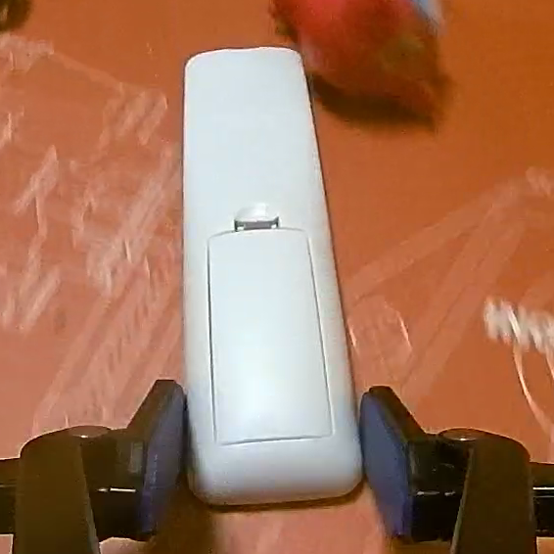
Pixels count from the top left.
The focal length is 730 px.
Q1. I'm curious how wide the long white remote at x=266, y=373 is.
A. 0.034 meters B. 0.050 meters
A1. A

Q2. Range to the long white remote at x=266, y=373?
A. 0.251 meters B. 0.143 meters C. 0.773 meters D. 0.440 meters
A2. B

